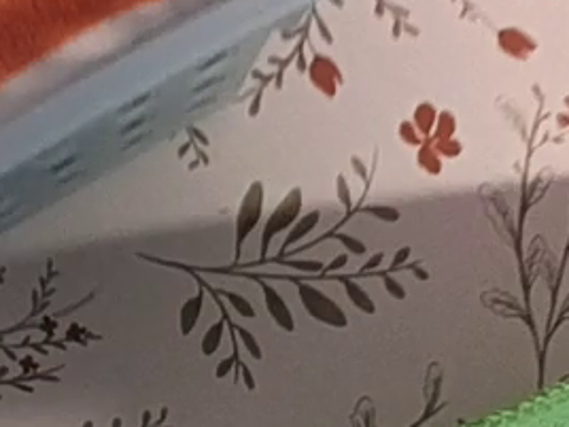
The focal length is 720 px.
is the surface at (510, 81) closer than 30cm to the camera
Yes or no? Yes
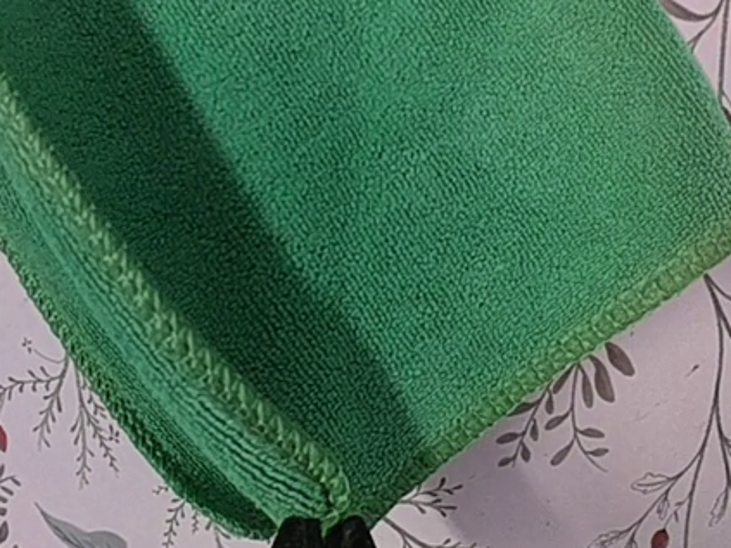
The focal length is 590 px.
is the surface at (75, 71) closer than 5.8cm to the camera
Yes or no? No
